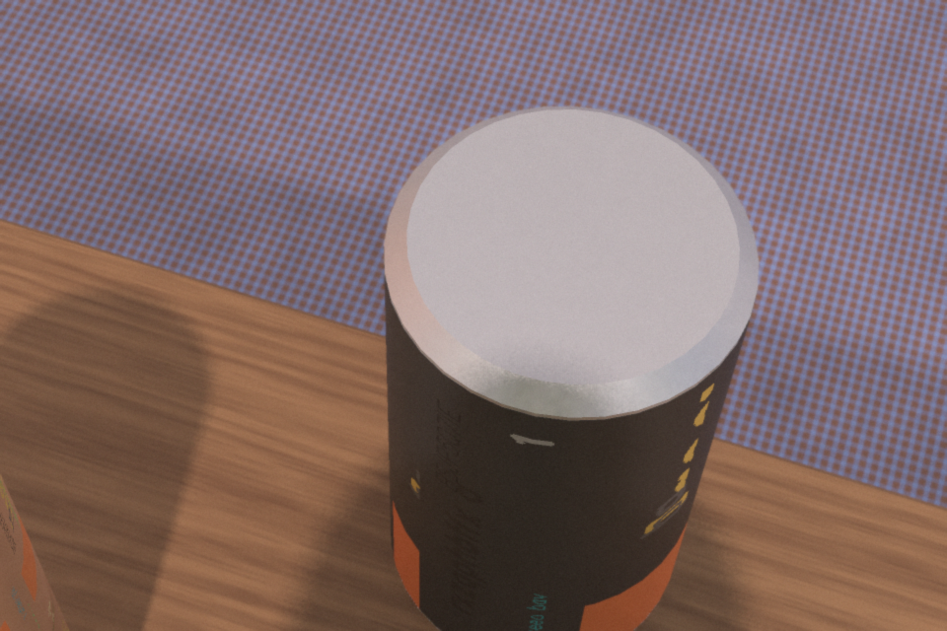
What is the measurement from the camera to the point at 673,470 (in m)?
0.321

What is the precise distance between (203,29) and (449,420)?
4.449ft

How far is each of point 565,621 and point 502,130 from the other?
110 millimetres

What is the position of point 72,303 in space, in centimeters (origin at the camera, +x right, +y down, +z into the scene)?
(-10.0, -0.3, 43.8)

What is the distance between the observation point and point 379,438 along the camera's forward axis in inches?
16.53

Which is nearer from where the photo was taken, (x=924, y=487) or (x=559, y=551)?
(x=559, y=551)

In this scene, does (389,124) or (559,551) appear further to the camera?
(389,124)

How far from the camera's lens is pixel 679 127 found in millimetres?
1565

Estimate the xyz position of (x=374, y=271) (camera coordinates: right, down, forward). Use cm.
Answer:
(-8.4, -3.7, 147.4)

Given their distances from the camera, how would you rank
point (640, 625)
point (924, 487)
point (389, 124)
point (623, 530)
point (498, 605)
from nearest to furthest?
1. point (623, 530)
2. point (498, 605)
3. point (640, 625)
4. point (924, 487)
5. point (389, 124)

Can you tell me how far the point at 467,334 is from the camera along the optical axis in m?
0.293

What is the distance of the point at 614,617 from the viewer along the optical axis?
373mm

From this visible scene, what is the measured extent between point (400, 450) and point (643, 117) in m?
1.257

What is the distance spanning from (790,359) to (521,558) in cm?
112.9

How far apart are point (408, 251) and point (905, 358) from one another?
3.938 ft

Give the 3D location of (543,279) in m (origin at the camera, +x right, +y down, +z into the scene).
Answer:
(0.012, -0.006, 0.299)

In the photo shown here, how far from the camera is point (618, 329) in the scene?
294 mm

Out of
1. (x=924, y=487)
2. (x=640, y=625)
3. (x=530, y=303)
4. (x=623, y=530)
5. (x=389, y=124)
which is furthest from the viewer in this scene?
(x=389, y=124)

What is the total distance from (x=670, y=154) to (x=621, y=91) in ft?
4.221

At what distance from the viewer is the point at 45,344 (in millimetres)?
431

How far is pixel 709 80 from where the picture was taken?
1595mm

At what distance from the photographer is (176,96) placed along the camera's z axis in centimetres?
156.7
